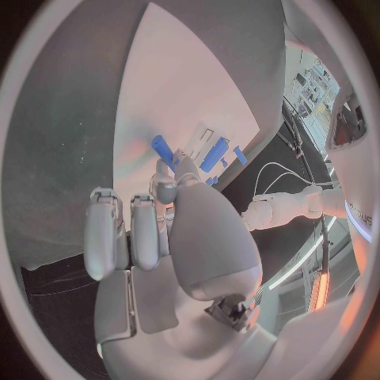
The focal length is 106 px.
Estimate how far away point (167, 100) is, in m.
0.094
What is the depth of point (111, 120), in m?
0.078
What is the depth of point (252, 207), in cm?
35.8
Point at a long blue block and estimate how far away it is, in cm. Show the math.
Location: (214, 154)
Edge pixels: (203, 169), (227, 140)
Span in pixels = sqrt((227 - 203)^2 + (169 - 140)^2) = 38 px
True span: about 6.4 cm
Distance = focal length * true span / span in pixels = 106 * 6.4 / 38 = 17.9 cm
